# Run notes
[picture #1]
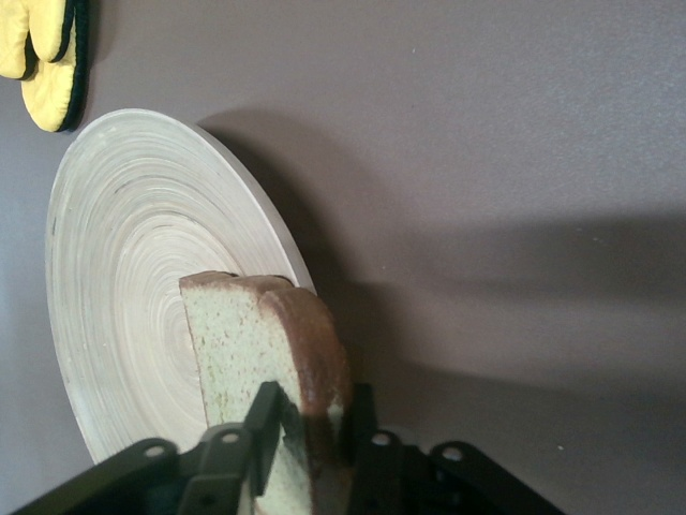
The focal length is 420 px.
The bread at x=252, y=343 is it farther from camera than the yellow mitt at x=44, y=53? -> Nope.
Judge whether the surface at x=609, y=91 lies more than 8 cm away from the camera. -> Yep.
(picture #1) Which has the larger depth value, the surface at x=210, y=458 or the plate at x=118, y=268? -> The plate at x=118, y=268.
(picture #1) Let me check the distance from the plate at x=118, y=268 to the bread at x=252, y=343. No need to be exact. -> Best guess: 20 cm.
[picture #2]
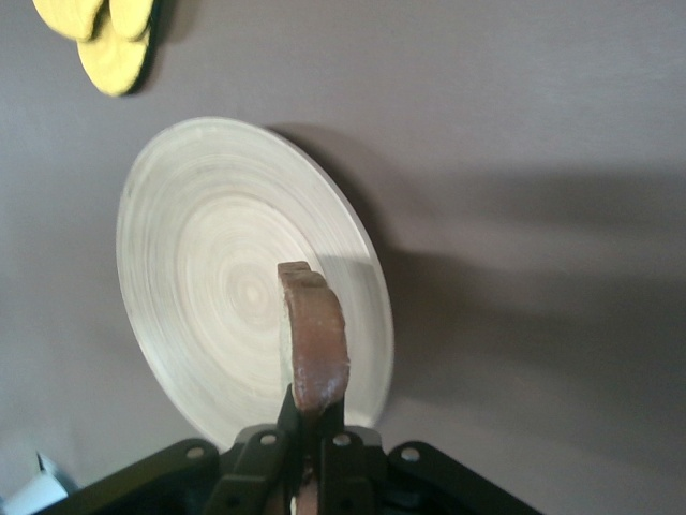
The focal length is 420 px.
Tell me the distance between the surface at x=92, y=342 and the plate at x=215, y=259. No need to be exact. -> roughly 33 cm
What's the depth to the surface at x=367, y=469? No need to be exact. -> Roughly 11 cm from the viewpoint.
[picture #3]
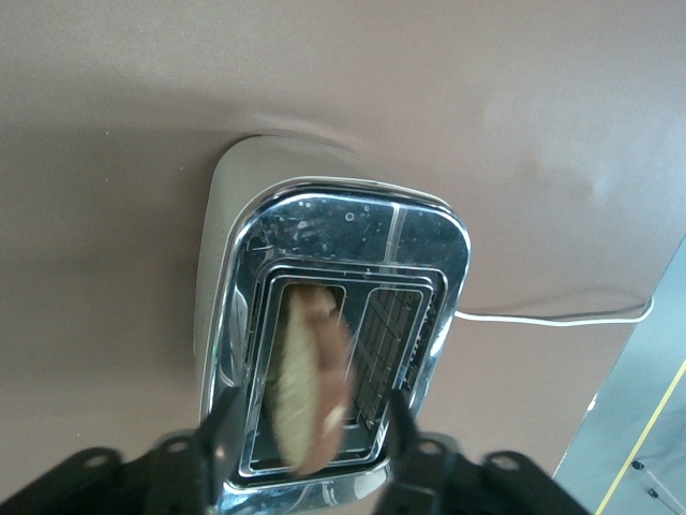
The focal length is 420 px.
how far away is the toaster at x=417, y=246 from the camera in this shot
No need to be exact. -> I'd estimate 24 cm.
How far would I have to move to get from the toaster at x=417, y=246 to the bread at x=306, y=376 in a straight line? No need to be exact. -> Around 10 cm, point to point.
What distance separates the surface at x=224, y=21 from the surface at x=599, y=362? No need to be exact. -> Around 72 cm.
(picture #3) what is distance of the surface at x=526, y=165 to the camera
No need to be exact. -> The surface at x=526, y=165 sits about 47 cm away.
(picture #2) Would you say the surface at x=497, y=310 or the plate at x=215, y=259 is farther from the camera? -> the plate at x=215, y=259
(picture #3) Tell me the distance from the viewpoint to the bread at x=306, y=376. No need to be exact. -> Its depth is about 23 cm.
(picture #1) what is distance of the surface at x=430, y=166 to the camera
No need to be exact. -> Roughly 18 cm.
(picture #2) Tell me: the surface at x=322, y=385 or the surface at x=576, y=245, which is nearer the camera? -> The surface at x=322, y=385 is nearer.
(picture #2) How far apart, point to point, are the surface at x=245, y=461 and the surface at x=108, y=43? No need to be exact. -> Roughly 42 cm in a straight line.
